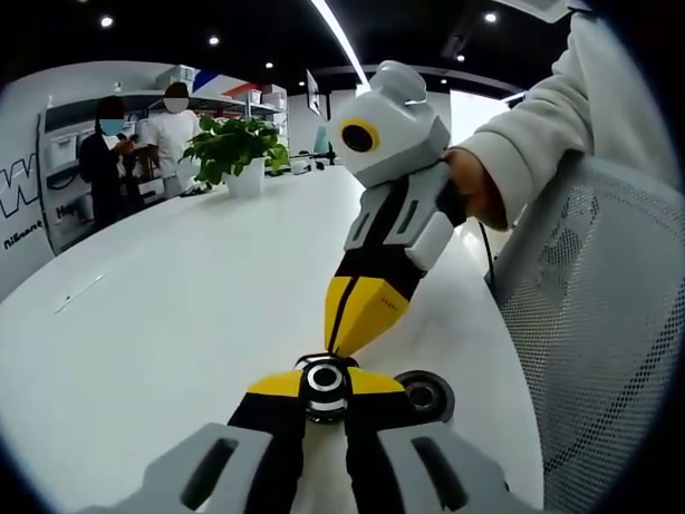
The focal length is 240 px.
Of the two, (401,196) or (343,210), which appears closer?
(401,196)

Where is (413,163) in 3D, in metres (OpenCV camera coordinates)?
(0.048, -0.064, 0.147)

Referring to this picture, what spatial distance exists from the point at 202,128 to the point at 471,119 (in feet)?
18.537

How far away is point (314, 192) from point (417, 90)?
0.624m

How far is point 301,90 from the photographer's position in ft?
14.710

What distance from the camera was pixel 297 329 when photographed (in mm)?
183

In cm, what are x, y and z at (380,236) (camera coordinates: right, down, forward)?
(2.6, -1.4, 15.9)

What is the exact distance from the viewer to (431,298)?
0.716ft

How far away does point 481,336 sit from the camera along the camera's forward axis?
0.166 meters

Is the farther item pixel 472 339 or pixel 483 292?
pixel 483 292

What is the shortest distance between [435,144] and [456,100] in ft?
19.339

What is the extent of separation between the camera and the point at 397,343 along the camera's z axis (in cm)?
16.8

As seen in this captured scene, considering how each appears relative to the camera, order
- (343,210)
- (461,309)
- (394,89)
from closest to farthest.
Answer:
1. (394,89)
2. (461,309)
3. (343,210)

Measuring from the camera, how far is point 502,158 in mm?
157

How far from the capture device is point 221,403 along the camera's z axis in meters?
0.114

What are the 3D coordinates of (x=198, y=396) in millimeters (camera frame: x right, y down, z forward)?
(-96, 93, 115)

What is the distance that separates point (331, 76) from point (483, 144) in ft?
18.844

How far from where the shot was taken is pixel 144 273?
262mm

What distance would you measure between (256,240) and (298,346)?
24.0 cm

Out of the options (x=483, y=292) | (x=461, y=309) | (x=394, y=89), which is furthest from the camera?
(x=483, y=292)

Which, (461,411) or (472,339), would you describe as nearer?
(461,411)

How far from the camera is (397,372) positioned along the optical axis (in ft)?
0.467

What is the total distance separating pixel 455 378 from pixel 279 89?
5047 millimetres
